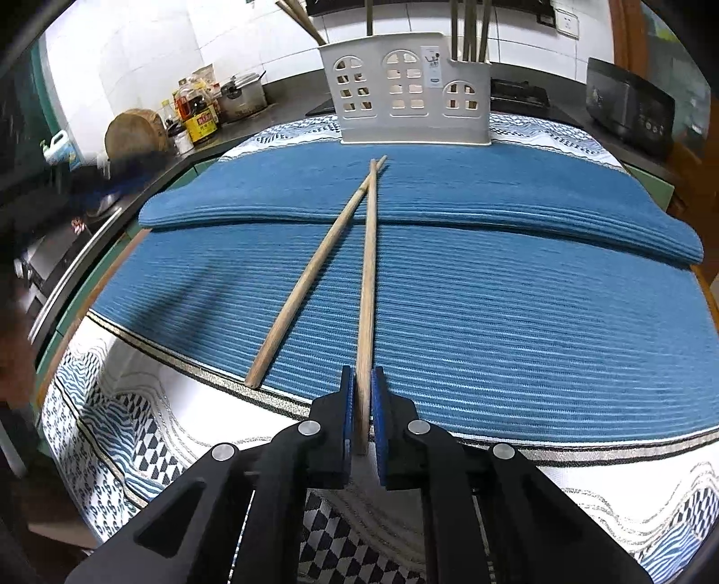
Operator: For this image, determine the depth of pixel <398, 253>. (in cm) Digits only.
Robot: 18.0
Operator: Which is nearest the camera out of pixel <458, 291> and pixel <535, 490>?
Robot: pixel <535, 490>
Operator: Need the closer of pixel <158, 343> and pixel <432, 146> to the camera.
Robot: pixel <158, 343>
